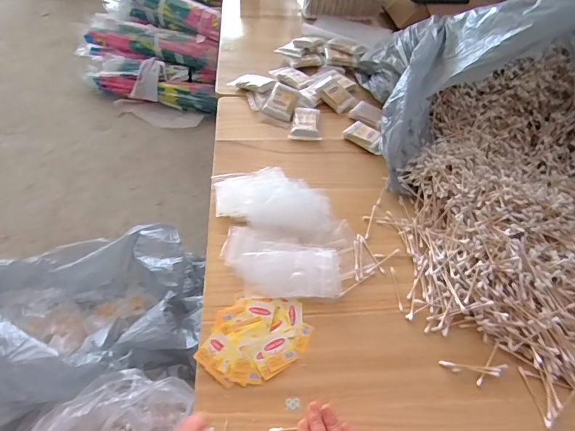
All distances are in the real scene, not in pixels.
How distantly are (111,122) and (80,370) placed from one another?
1012mm

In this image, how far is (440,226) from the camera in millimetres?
613

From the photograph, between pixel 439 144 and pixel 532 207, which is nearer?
pixel 532 207

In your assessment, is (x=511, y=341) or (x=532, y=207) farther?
(x=532, y=207)

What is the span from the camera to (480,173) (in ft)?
2.054

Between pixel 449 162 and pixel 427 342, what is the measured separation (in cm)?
28.9

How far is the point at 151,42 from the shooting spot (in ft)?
4.969

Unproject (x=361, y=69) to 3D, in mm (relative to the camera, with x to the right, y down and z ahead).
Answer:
(160, -315, 870)

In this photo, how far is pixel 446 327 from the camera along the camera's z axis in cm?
51.7

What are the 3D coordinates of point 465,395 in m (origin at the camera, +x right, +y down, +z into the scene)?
(0.208, 0.211, 0.473)

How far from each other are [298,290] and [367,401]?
15.7 centimetres

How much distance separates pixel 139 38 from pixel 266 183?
121.3 centimetres

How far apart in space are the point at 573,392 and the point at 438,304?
0.558 feet

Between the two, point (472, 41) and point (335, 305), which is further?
point (472, 41)

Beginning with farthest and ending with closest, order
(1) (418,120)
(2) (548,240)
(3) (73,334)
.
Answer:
(3) (73,334) → (1) (418,120) → (2) (548,240)

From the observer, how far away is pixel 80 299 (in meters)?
1.011

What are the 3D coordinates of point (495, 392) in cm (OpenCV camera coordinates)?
(24.4, 20.8, 47.3)

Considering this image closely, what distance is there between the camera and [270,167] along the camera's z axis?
0.669 m

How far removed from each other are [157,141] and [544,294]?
4.153ft

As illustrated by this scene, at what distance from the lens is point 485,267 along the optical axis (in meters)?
0.535

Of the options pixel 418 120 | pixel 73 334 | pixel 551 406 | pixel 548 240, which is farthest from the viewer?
pixel 73 334

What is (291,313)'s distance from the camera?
0.532m

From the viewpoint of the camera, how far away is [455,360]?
0.500 m
